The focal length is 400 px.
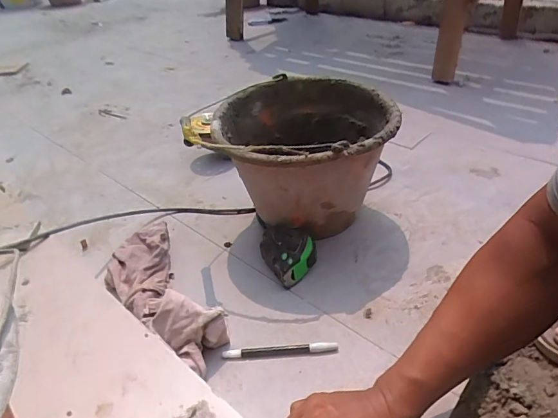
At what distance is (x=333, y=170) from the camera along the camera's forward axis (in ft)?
1.85

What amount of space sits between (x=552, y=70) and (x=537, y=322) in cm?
125.3

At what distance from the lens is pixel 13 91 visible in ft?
4.13

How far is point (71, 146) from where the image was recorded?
0.97 metres

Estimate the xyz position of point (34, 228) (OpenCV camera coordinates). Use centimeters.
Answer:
(-33.7, 2.7, 57.5)

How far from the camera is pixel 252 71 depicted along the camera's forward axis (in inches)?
55.42

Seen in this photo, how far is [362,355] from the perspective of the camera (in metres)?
0.50

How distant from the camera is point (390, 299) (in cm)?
56.7

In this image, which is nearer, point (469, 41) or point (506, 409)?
point (506, 409)

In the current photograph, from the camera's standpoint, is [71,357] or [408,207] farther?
[408,207]

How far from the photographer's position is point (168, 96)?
4.014 ft

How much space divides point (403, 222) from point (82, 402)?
53.2cm

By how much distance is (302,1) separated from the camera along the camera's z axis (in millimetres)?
2301

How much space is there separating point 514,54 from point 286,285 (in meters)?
1.26

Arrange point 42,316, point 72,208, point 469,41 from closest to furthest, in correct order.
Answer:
point 42,316 → point 72,208 → point 469,41

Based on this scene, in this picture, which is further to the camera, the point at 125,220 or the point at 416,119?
the point at 416,119

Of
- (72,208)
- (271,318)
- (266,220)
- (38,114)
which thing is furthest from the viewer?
(38,114)

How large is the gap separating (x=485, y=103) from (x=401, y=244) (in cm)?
66.4

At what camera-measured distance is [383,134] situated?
55.4 cm

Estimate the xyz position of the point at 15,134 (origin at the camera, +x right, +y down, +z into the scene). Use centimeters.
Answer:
(-64.4, -18.2, 102.4)

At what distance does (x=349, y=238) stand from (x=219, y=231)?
0.23 meters

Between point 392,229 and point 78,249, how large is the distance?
1.756 ft

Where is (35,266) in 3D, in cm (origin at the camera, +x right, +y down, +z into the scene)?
(-30.5, 7.3, 52.4)
